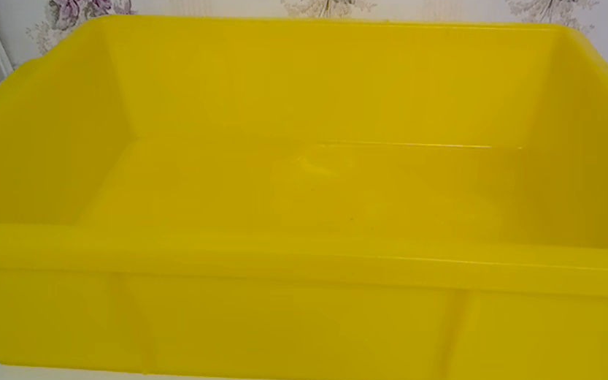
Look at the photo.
Is distance camera to the spot at pixel (219, 80) smaller than 52 cm? (Y/N)
Y.
Find the depth of the spot at pixel (122, 210). Measure in cm. No need to be exact.
36 cm.
What's the z-distance of the spot at pixel (535, 122) from the camera, in cm? No need to be exact.
38 cm.
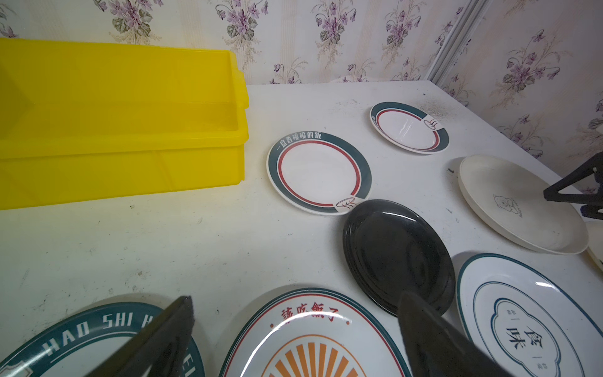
Is distance camera to the spot at pixel (340, 307) smaller than 10 cm? (Y/N)
N.
Find the depth of the spot at pixel (420, 319). Measure in cm. No need to be exact.
8 cm.
What's the z-distance of the spot at pixel (434, 362) from the camera, in cm? No need to be exact.
7 cm.
